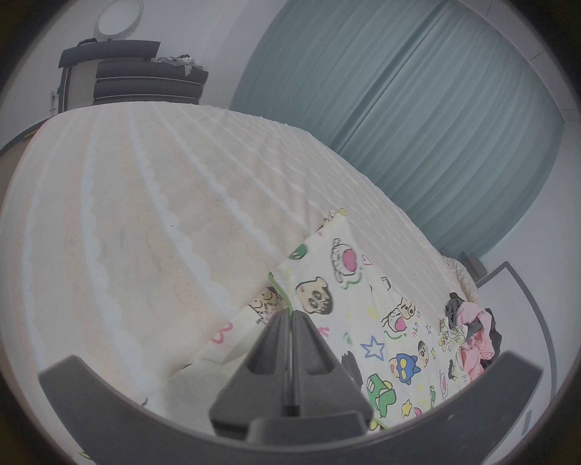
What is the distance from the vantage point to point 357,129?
1.14 m

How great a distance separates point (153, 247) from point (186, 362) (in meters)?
0.09

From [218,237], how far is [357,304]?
167 mm

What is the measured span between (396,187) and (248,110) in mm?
1843

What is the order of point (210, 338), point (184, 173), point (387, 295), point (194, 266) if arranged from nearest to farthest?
point (210, 338) → point (194, 266) → point (184, 173) → point (387, 295)

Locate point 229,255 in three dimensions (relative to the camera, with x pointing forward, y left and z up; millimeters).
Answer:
(144, 57, -22)

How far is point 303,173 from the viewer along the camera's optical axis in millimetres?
382

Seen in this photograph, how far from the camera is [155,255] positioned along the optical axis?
4.14 inches

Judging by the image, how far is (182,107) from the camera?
35.5 centimetres

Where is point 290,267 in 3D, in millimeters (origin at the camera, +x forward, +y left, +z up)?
(153, 0, -34)

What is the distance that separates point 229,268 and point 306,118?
165.8 centimetres

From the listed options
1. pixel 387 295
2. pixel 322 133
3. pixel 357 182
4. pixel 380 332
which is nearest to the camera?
pixel 380 332

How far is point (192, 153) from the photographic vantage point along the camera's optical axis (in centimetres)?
22.0

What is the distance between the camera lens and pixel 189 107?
38.0 cm

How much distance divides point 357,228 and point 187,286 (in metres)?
0.33

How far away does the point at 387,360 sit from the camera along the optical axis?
0.13 m

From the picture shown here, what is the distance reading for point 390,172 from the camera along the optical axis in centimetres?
115.0

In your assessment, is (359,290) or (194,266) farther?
(359,290)

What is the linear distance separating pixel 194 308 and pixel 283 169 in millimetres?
316

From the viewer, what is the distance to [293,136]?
692 millimetres

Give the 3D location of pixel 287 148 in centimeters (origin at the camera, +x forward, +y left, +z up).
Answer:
(48.5, 0.9, 28.1)

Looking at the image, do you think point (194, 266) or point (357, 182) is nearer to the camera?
point (194, 266)

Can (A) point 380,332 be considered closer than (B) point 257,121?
Yes
